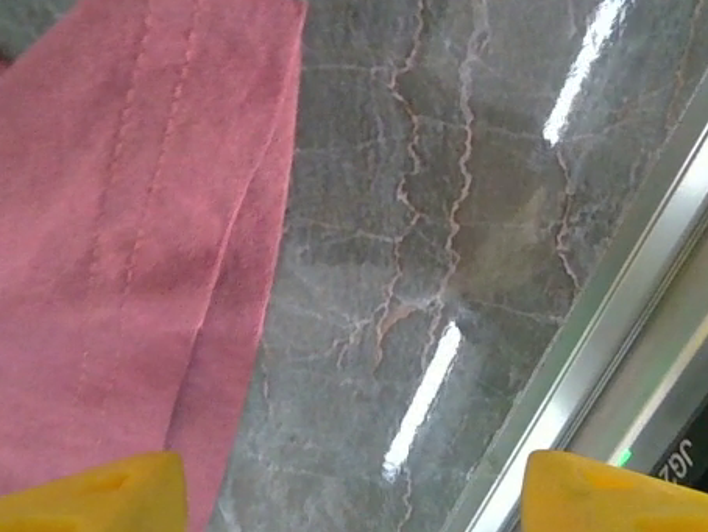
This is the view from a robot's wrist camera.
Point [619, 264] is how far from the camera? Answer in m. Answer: 0.115 m
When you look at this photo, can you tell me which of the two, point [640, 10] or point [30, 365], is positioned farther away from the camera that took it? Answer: Point [30, 365]
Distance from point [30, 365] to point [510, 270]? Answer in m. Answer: 0.100 m
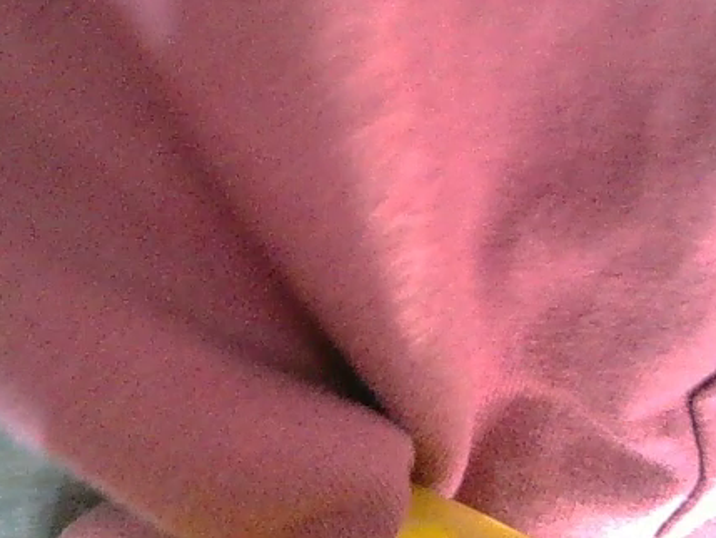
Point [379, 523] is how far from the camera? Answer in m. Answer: 0.080 m
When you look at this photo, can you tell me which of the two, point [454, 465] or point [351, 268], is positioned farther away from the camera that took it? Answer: Point [454, 465]
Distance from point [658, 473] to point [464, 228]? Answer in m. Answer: 0.078 m
